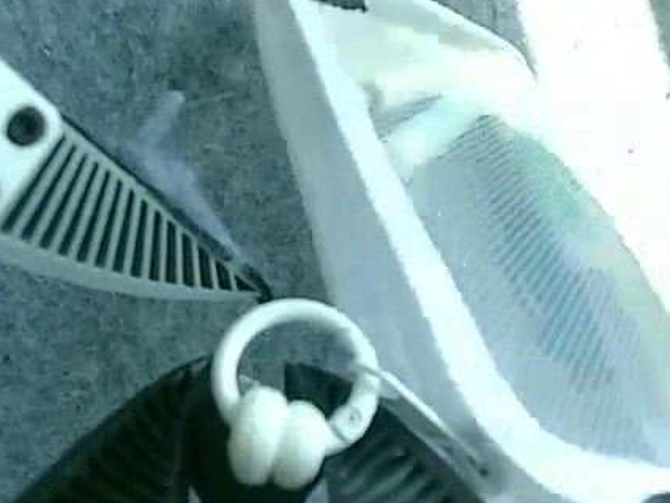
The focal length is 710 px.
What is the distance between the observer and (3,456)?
257 millimetres

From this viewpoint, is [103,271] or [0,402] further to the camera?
[0,402]

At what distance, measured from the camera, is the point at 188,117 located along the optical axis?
0.272m

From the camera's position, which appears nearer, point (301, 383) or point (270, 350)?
point (301, 383)

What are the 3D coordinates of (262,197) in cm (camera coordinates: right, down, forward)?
(-2.9, -2.1, 28.0)

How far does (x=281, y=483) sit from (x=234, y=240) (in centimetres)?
18.9

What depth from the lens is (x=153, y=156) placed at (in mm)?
269

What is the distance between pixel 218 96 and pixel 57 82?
5.9 cm

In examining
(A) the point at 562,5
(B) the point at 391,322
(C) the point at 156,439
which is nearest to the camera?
(C) the point at 156,439

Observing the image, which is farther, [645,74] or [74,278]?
[645,74]

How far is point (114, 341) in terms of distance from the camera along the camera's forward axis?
10.48 inches

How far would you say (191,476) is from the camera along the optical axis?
10.3 cm

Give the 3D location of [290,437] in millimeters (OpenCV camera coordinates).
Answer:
(-6, 24, 91)

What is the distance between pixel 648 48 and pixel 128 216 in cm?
28.8

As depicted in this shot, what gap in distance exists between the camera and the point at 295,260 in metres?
0.284

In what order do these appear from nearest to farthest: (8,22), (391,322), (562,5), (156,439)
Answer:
(156,439), (391,322), (8,22), (562,5)

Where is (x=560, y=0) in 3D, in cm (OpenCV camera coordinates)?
(9.8, -10.9, 31.4)

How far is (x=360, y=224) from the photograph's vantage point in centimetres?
13.3

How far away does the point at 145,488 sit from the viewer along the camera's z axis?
0.092m

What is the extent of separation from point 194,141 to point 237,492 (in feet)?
0.640

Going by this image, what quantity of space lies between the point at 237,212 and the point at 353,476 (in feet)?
0.627

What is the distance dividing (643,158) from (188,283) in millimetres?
262

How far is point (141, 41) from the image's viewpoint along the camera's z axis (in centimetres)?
26.7
